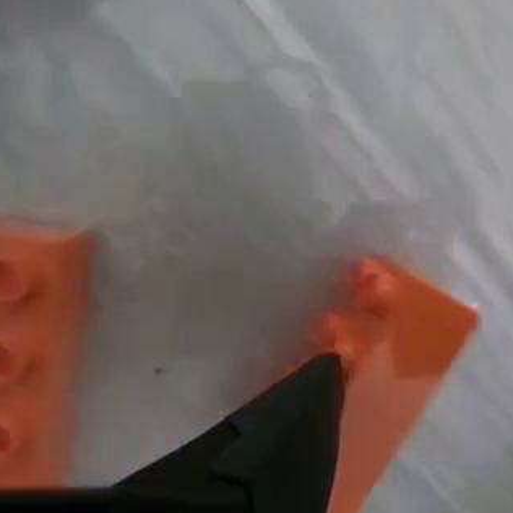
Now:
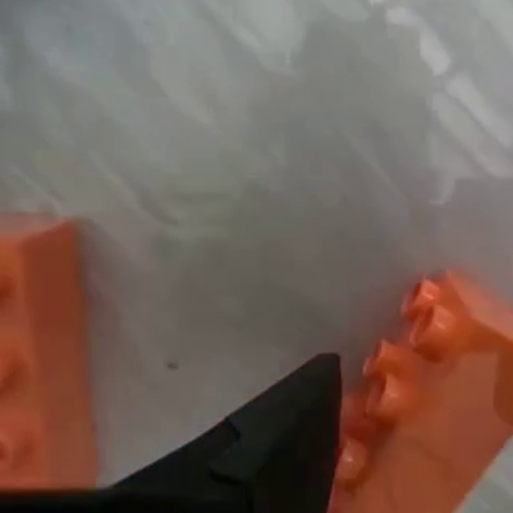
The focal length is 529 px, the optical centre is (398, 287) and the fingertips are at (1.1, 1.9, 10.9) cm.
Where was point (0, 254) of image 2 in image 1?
[42, 253]
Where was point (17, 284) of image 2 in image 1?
[51, 282]
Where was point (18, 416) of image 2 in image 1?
[28, 407]
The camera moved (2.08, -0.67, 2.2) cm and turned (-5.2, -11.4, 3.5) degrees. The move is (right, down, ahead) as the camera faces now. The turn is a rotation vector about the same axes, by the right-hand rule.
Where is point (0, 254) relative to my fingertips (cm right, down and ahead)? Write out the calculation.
In image 1: (42, 253)
Lens distortion: small
Without the rotation = (42, 253) rotated by (5.2, 11.4, -3.5) degrees = (174, 227)
Disparity in x = 174 − 0 = 174 px
Pixels from centre = 174 − 398 = -224 px
Depth = (focal length × move right − pixels from centre × move ahead) / disparity = (529 × 2.08 − (-224) × 2.2) / 174 = (1100.32 − (-492.8)) / 174 = 1593.12 / 174 = 9.2 cm
Right of the camera = (x − centre x) × depth / focal length = (0 − 398) × 9.2 / 529 = -6.9 cm
Down from the camera = (y − centre y) × depth / focal length = (254 − 287) × 9.2 / 529 = -0.6 cm
From the fingertips = (right, down, depth) − fingertips = (-6.9, -0.6, 9.2) − (1.1, 1.9, 10.9) = (-8.0, -2.5, -1.7) cm
Between the fingers? no
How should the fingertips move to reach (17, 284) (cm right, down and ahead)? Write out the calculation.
In image 1: (51, 282)
Lens distortion: small
Without the rotation = (51, 282) rotated by (5.2, 11.4, -3.5) degrees = (184, 253)
Disparity in x = 184 − 17 = 167 px
Pixels from centre = 184 − 398 = -214 px
Depth = (focal length × move right − pixels from centre × move ahead) / disparity = (529 × 2.08 − (-214) × 2.2) / 167 = (1100.32 − (-470.8)) / 167 = 1571.12 / 167 = 9.4 cm
Right of the camera = (x − centre x) × depth / focal length = (17 − 398) × 9.4 / 529 = -6.8 cm
Down from the camera = (y − centre y) × depth / focal length = (284 − 287) × 9.4 / 529 = -0.1 cm
From the fingertips = (right, down, depth) − fingertips = (-6.8, -0.1, 9.4) − (1.1, 1.9, 10.9) = (-7.9, -2.0, -1.5) cm
Between the fingers? no
